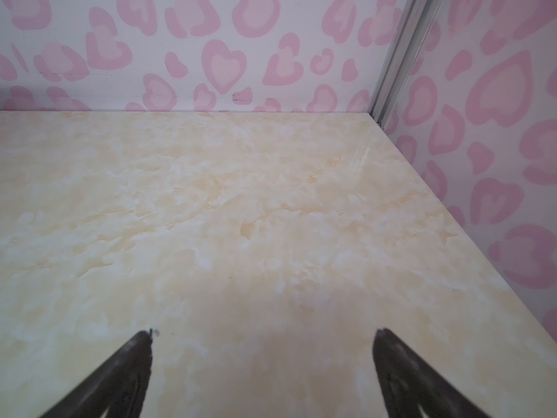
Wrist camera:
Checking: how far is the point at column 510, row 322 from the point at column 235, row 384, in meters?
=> About 0.230 meters.
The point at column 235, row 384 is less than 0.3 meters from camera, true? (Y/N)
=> Y
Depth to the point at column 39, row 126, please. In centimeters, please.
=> 31.2 centimeters, roughly.
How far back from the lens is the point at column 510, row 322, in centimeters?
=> About 21.0 centimeters.
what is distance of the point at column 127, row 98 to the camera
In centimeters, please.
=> Its depth is about 38.9 centimeters.
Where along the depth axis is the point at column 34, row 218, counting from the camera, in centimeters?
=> Somewhere near 21.2 centimeters.
